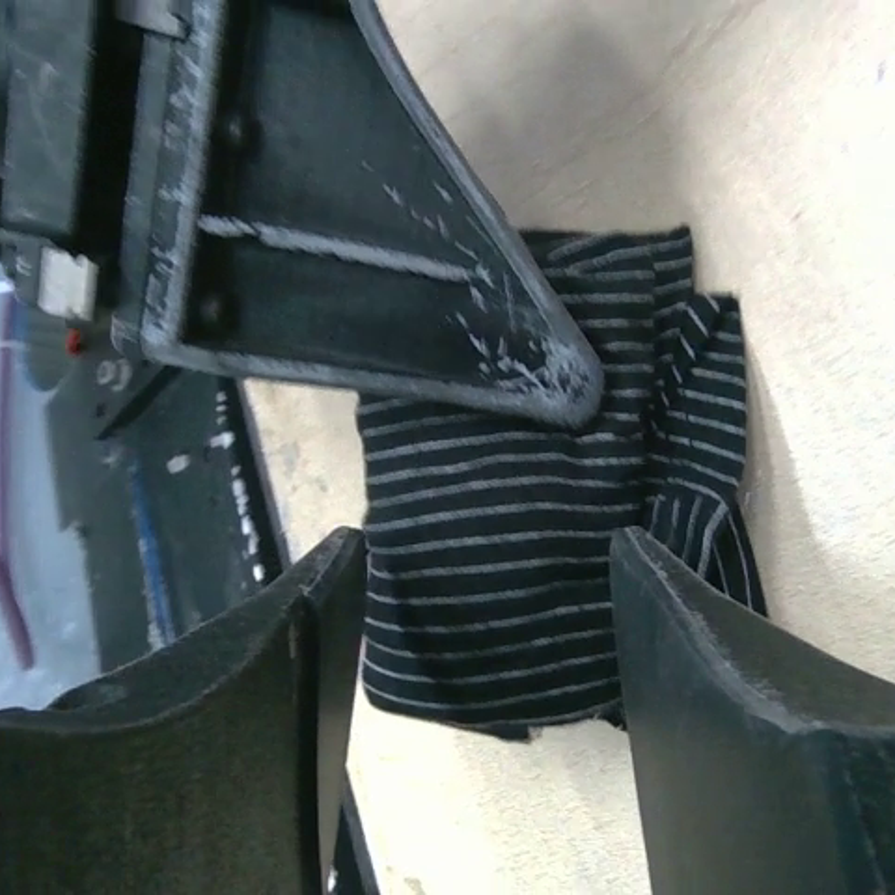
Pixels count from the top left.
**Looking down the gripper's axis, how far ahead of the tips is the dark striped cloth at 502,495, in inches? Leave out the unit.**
0.7

